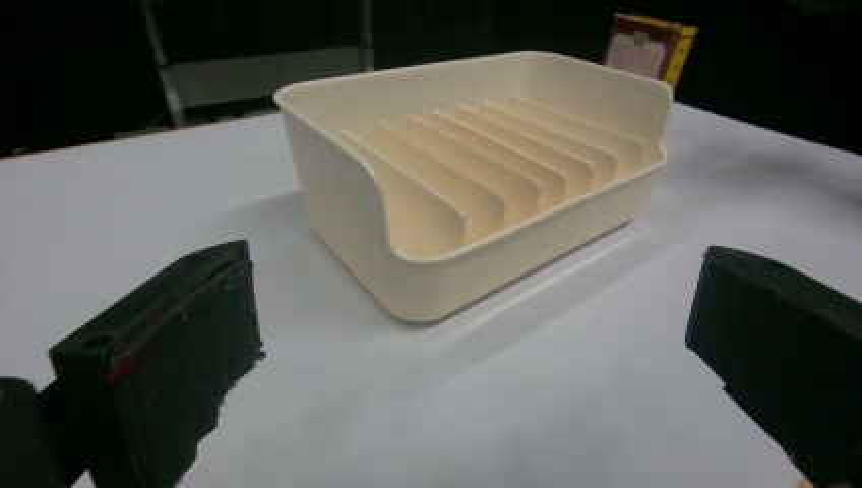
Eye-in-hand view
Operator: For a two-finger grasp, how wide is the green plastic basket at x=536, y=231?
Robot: I can't answer that: there isn't a green plastic basket in the photo.
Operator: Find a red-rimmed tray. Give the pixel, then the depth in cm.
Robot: I don't see a red-rimmed tray.
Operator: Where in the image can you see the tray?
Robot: x=336, y=184
